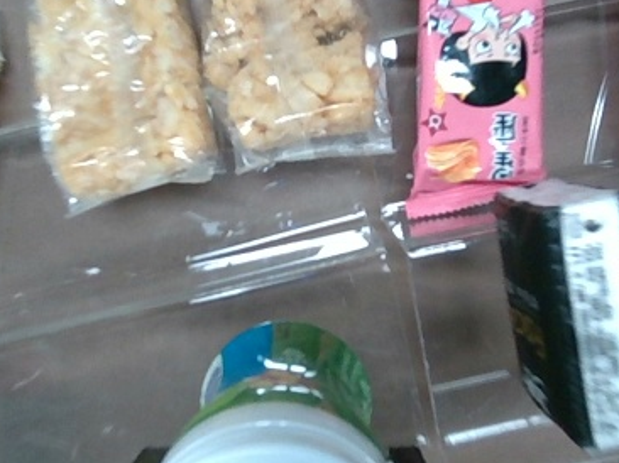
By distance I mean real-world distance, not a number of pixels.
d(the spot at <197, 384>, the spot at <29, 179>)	0.128 m
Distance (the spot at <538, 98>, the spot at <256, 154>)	0.112 m
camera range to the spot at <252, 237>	0.319 m
